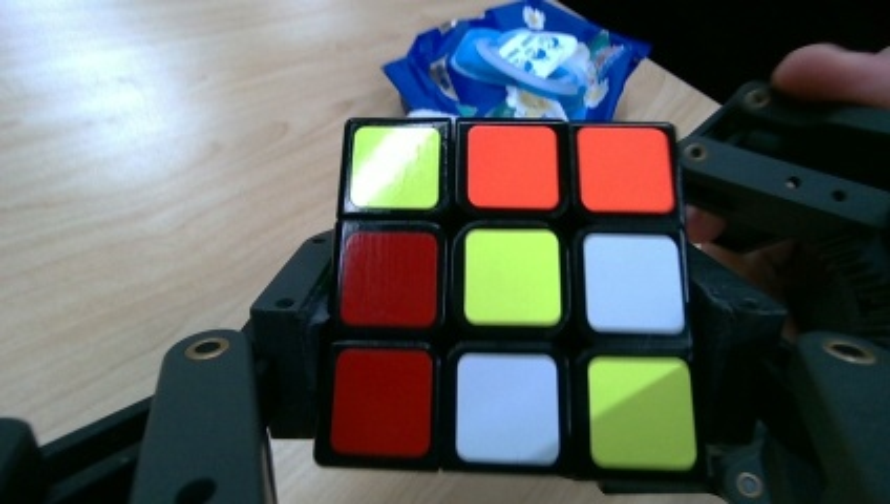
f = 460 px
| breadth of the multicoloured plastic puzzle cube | 2.3 inches |
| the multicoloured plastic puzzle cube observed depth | 3.0 inches |
